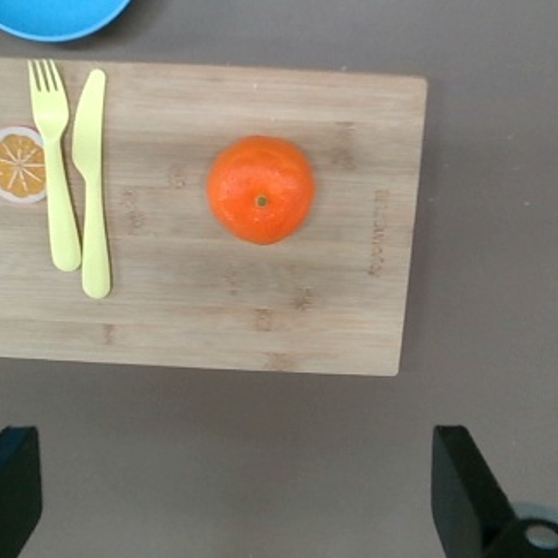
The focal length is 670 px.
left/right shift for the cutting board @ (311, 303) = Right: 34 mm.
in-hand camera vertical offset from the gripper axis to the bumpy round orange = Up: 40 mm.
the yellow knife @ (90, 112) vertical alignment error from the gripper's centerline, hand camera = Up: 90 mm.
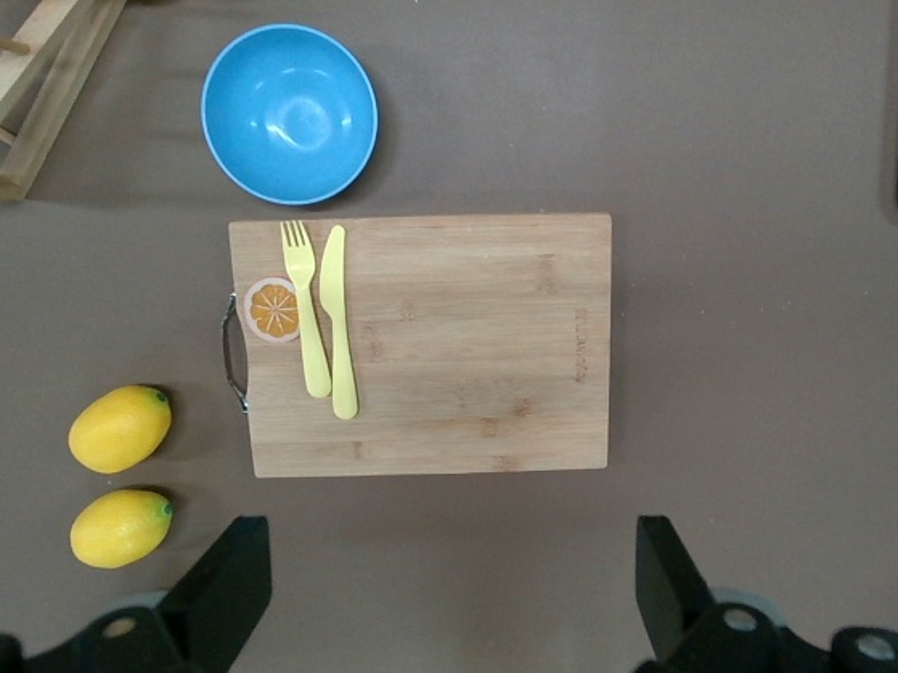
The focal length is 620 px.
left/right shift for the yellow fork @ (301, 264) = Left: 156 mm.
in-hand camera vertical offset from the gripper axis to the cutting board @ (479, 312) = Up: 12 mm.
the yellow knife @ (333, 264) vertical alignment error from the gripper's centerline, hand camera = Up: 55 mm.
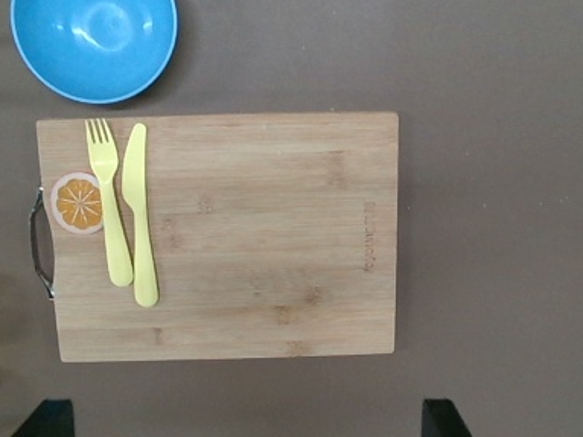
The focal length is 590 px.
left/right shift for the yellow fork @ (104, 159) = Left: 157 mm.
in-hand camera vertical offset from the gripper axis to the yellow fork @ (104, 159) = Up: 57 mm.
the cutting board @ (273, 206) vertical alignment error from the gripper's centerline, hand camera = Up: 12 mm.
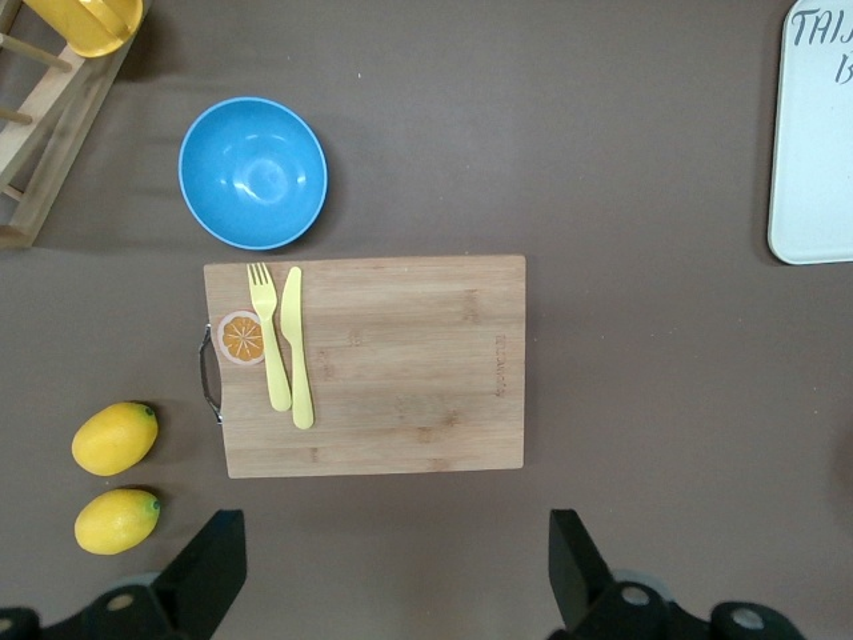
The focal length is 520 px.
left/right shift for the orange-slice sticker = Left: 192 mm.
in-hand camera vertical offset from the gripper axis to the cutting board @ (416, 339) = Up: 14 mm.
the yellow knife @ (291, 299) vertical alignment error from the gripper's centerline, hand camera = Up: 57 mm.
